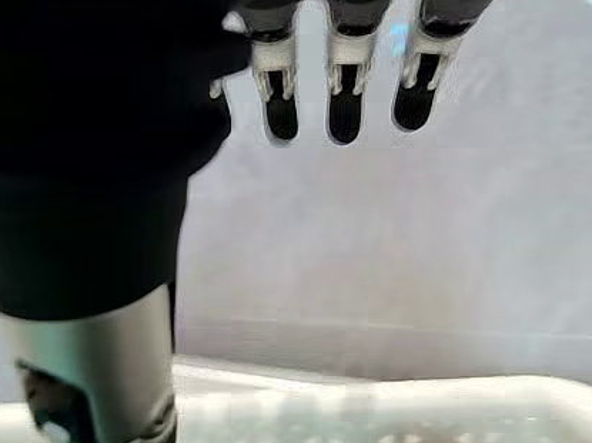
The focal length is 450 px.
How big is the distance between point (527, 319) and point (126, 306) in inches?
14.98

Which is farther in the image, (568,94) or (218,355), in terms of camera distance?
(218,355)

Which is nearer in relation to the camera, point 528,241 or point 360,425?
point 360,425

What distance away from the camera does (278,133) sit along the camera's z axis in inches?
6.56

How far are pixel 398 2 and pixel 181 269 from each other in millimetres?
342

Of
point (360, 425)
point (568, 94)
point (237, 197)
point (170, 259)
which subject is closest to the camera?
point (170, 259)

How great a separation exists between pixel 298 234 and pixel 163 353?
1.193 feet

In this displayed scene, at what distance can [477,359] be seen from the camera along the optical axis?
1.286 feet

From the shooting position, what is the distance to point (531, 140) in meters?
0.35

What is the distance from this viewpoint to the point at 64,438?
7.6cm

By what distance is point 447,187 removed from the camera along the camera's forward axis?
37.8cm

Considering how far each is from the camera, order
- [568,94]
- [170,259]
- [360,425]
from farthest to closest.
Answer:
[568,94]
[360,425]
[170,259]

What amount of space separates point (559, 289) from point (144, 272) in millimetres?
377

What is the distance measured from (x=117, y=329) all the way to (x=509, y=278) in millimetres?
367

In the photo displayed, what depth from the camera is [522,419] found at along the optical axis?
0.599 feet

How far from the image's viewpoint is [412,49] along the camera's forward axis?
0.389 feet

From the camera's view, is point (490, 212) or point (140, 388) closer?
point (140, 388)

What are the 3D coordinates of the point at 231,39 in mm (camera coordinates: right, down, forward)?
(-9, -24, 61)

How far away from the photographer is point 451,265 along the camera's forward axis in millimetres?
388

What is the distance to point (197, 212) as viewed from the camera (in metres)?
0.48

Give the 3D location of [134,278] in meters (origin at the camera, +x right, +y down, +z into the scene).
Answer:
(-0.023, 0.008, 0.065)

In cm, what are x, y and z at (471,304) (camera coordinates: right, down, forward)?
(15.3, 7.2, 38.8)

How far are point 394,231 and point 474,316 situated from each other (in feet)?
0.33
